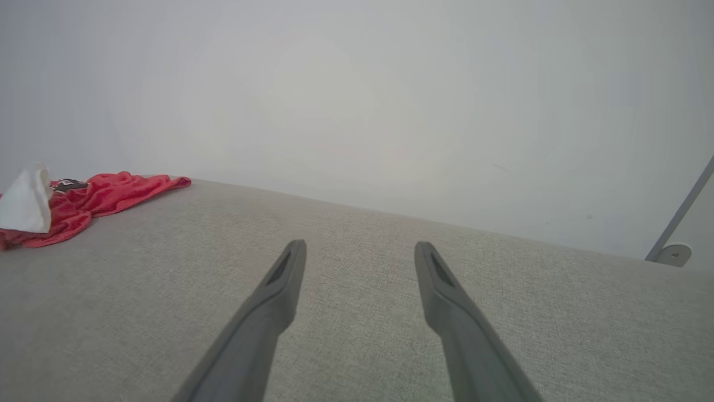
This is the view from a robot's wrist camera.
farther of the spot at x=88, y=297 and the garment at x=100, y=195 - The garment at x=100, y=195.
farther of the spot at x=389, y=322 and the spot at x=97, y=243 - The spot at x=97, y=243.
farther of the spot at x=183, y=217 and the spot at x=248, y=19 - The spot at x=248, y=19.
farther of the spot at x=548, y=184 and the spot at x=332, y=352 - The spot at x=548, y=184.
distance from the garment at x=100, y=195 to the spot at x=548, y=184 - 64.8 centimetres.
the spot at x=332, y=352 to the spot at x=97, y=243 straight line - 32.3 centimetres.
